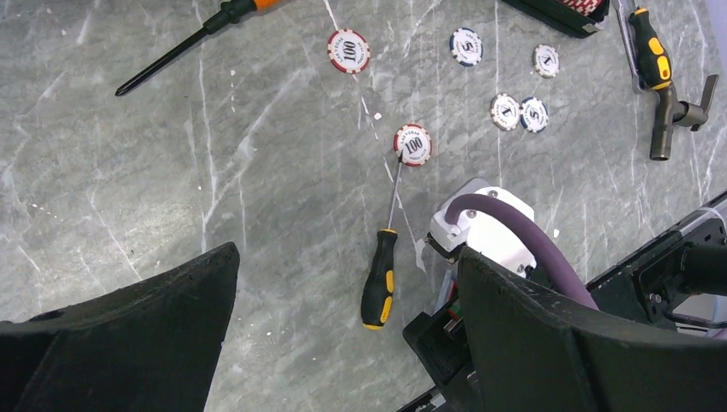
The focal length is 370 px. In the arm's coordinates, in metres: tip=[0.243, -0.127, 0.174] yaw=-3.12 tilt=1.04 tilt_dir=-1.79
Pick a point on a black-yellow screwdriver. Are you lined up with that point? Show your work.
Black-yellow screwdriver: at (380, 275)
Spot straight below the gripper: (279, 249)
Error right in the picture: about 0.081 m
Error up in the picture: about -0.021 m
Picture right, in the arm's axes = (cos(yaw), sin(yaw)) = (cos(-3.12), sin(-3.12)) = (-1.000, -0.022)
Picture up, in the arm's axes = (-sin(yaw), cos(yaw)) = (0.022, -1.000)
Move = error right * picture right + error up * picture up = 0.081 * (-1.000, -0.022) + (-0.021) * (0.022, -1.000) = (-0.081, 0.019) m
New position = tip + move = (0.243, -0.127) + (-0.081, 0.019) = (0.162, -0.108) m
Distance to move = sqrt((-0.081)^2 + 0.019^2) = 0.083 m
Lined up (within 0.02 m)? 0.083 >= 0.02, so no
